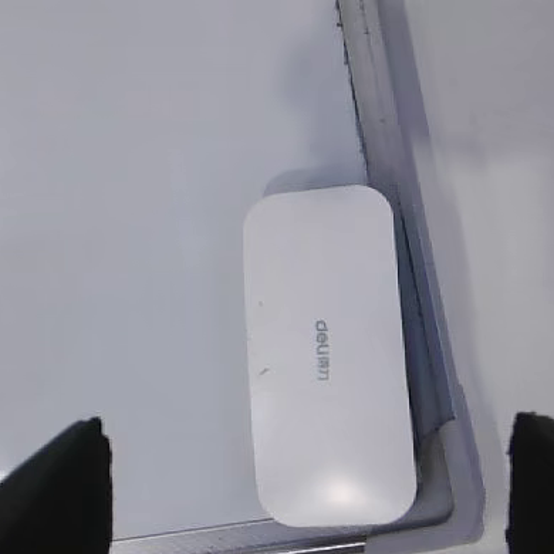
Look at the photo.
- How far is the white eraser near (323, 355) laterally from where the fingertips are?
- 0.9 centimetres to the right
- If the gripper moves 20 centimetres in the direction it points, is it still short of the white eraser near (323, 355), or not?
A. Yes B. No
- B.
